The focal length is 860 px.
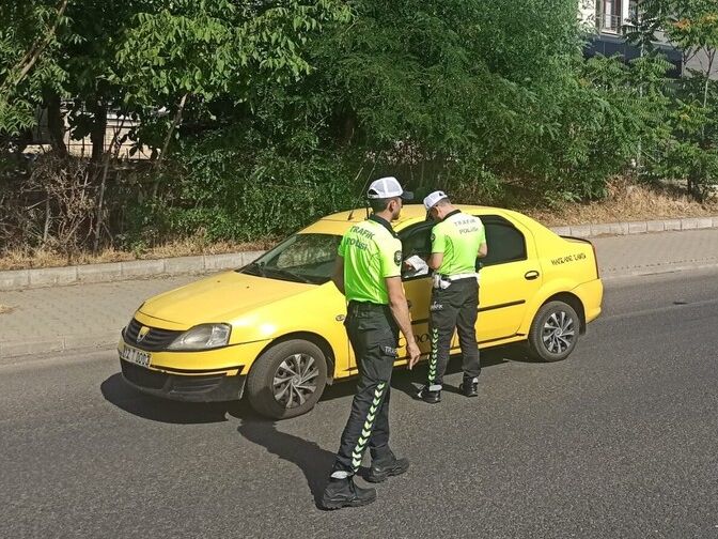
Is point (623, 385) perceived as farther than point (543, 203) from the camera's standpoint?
No

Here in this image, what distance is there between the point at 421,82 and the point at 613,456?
819 cm

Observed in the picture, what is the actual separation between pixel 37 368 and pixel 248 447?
3164 millimetres

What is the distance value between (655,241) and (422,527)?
13.4 metres

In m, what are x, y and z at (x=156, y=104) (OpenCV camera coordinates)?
(-2.75, -2.24, 11.83)

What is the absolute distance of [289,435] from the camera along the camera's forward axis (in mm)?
5469

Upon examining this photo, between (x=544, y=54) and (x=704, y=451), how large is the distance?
10202 millimetres

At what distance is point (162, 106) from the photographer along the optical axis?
40.5 feet

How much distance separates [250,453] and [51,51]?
23.0ft

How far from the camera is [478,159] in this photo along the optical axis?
46.6 feet

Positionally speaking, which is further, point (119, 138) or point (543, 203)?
point (543, 203)

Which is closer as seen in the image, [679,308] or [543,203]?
[679,308]

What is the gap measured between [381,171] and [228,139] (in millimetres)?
2623

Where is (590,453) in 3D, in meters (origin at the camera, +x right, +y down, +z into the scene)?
(1.34, 1.07, 4.96)

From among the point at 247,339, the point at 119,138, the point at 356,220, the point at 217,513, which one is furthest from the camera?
the point at 119,138

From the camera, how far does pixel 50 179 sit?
39.0 feet

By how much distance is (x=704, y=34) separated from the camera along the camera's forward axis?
18.4m

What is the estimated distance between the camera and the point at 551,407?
5956mm

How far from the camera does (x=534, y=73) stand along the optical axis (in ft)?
46.4

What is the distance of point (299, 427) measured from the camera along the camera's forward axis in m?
5.64

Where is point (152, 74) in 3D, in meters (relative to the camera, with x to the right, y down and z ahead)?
(-2.30, -2.17, 9.71)

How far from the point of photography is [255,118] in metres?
12.6

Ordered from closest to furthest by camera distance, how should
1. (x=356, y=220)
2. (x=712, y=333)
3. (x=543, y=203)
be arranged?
(x=356, y=220) < (x=712, y=333) < (x=543, y=203)
